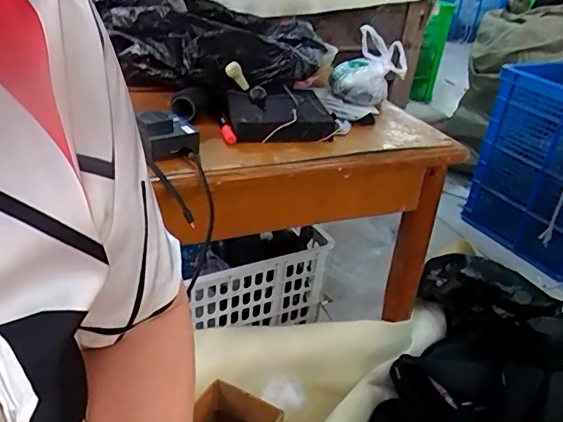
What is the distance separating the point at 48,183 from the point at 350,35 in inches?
52.56

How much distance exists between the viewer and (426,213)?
2.877ft

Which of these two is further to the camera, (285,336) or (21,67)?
(285,336)

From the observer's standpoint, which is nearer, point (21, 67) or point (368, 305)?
point (21, 67)

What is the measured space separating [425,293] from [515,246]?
0.495 m

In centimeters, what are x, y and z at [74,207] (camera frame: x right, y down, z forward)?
(-8.8, -0.1, 21.3)

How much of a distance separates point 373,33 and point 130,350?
754mm

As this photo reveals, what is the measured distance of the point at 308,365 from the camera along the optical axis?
99.2cm

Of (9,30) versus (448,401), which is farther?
(448,401)

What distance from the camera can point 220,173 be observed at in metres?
0.654

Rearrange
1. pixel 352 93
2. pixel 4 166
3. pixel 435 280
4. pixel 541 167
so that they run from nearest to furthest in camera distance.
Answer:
pixel 4 166
pixel 352 93
pixel 435 280
pixel 541 167

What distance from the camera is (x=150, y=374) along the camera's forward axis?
343 millimetres

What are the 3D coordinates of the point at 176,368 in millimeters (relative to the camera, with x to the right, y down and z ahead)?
(-75, 113, 358)

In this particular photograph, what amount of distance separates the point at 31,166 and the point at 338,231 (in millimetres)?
1228

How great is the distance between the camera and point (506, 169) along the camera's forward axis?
1515mm

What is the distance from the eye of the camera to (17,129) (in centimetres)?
20.0

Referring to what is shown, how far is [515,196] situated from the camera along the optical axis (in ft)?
4.832

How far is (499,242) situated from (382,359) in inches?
31.00

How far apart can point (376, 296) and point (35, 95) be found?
3.598ft

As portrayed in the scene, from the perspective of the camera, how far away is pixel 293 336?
1024 mm

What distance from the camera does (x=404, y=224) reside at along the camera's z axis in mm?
906

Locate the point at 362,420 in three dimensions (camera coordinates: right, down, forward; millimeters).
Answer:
(153, 396, 944)

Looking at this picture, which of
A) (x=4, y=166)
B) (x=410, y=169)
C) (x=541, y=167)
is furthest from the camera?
(x=541, y=167)
